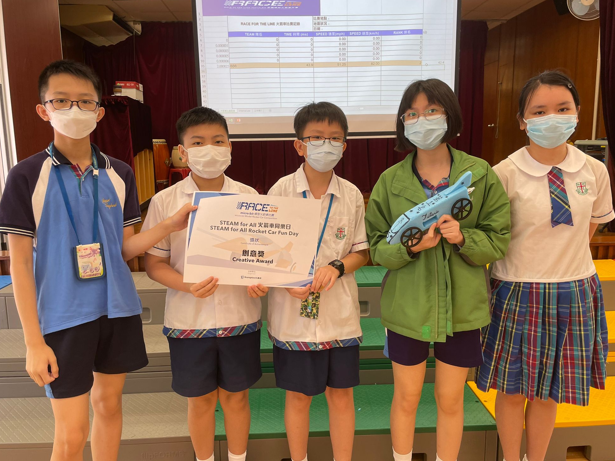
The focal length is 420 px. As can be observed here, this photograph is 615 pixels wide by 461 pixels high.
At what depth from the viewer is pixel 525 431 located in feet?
5.23

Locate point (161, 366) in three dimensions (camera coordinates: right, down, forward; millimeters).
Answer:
(-722, 676, 2064)

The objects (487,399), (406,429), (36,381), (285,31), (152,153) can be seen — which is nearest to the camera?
(36,381)

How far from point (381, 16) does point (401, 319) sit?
7.01 ft

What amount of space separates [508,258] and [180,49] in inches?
255

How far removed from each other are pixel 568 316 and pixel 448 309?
446mm

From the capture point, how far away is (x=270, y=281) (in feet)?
4.26

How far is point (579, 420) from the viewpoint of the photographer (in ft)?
5.89

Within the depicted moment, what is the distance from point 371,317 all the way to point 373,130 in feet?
4.11

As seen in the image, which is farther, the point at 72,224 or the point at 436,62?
the point at 436,62

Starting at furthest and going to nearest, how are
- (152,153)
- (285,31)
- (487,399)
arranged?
(152,153) → (285,31) → (487,399)

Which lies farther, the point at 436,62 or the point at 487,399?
the point at 436,62

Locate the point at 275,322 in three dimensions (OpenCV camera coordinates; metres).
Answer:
(-0.11, 0.32, 1.44)

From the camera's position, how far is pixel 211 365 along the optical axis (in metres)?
1.41

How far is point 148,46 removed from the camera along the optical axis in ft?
21.5

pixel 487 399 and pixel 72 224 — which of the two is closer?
pixel 72 224

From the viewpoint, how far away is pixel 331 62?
274 cm

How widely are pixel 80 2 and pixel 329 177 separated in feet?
19.6

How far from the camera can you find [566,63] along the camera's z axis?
223 inches

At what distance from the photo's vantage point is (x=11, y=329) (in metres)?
2.30

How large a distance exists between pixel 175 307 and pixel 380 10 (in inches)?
90.5

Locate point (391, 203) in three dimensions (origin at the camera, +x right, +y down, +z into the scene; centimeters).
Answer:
(28, -9, 140)

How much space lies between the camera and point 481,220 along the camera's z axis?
137cm
